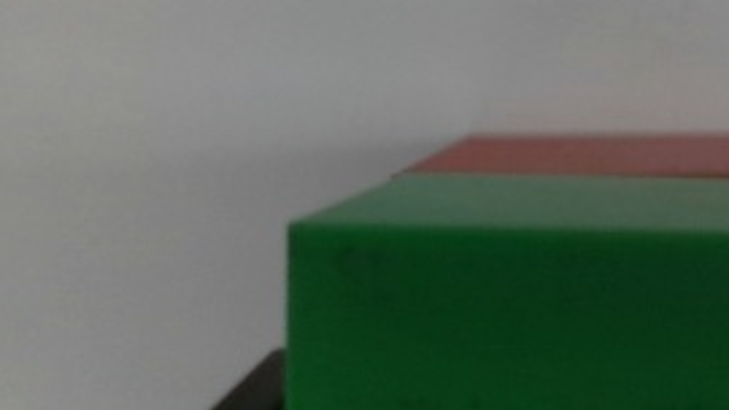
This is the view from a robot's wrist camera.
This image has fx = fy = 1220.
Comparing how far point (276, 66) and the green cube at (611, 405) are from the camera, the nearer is the green cube at (611, 405).
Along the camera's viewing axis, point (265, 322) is eight inches out.
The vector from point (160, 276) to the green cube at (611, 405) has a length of five inches.
